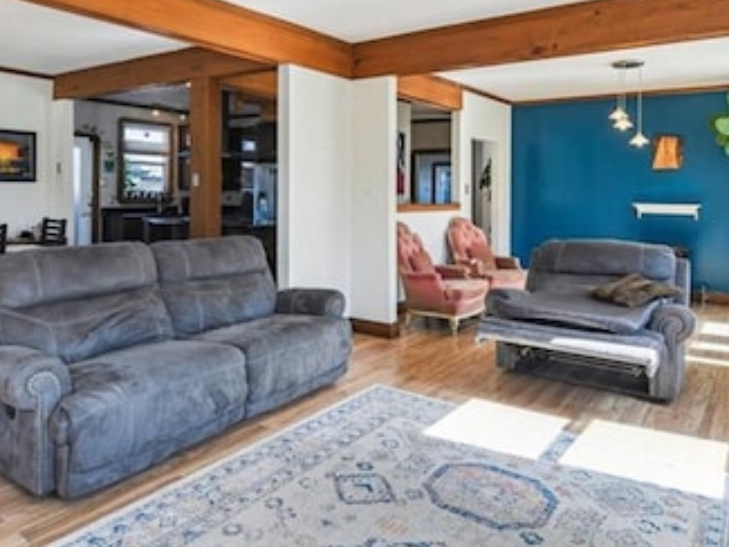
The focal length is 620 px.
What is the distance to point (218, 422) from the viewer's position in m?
3.26

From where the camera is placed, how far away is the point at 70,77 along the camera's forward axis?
6.98 m

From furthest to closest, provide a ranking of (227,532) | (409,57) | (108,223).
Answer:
(108,223)
(409,57)
(227,532)

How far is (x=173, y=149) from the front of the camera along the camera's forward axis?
377 inches

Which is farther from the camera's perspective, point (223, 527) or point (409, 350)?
point (409, 350)

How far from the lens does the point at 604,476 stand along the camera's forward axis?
300 cm

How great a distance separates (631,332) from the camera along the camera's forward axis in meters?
4.01

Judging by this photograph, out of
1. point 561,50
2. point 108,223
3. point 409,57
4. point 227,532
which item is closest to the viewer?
point 227,532

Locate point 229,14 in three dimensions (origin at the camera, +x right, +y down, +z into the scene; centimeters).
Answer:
(-98, -188, 428)

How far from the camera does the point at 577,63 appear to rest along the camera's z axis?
597 cm

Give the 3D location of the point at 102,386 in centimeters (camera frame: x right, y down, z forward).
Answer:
(-114, 47, 276)

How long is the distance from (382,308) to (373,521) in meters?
3.09

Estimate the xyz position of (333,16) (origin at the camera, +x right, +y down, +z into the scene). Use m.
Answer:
(-0.24, -1.99, 4.57)

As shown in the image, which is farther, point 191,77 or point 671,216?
point 671,216

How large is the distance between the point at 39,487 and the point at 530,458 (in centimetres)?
220

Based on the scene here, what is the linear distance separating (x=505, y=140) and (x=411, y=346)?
430 centimetres

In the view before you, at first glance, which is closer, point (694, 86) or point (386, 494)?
point (386, 494)

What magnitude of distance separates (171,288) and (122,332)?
0.50 metres

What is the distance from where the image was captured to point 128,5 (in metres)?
3.62

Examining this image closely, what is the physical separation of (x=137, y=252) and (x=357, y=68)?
9.24 ft

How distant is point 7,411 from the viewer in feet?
9.08

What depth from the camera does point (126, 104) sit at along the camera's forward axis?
8.76 metres

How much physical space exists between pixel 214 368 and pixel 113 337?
0.60 metres
